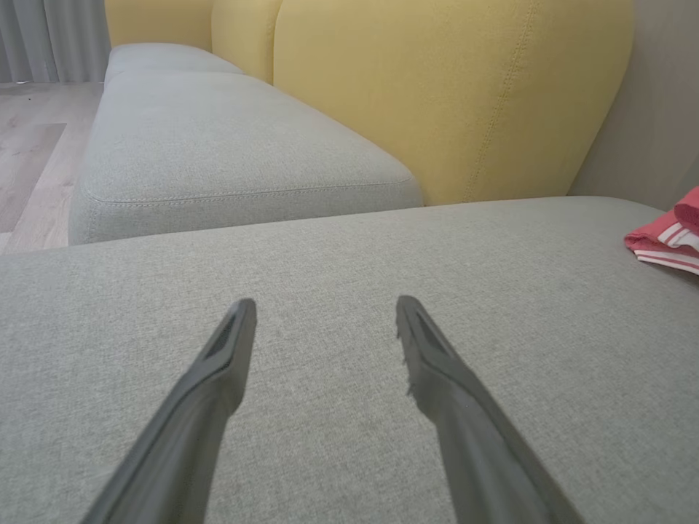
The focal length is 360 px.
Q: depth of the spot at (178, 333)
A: 20.0 cm
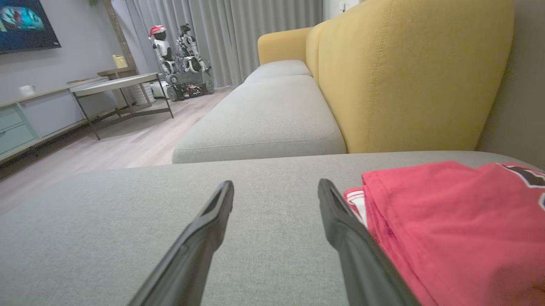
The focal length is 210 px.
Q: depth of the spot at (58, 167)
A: 155.0 cm
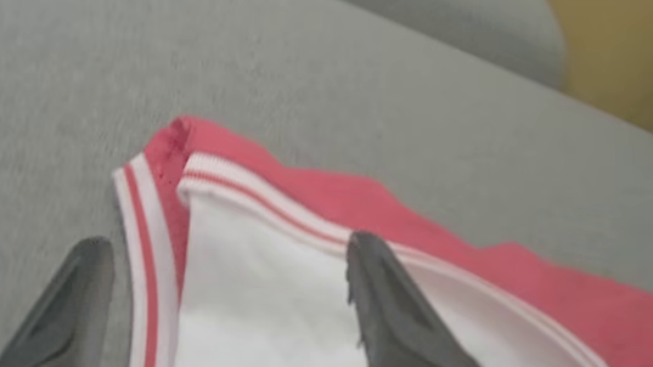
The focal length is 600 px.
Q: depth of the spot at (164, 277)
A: 18.1 cm
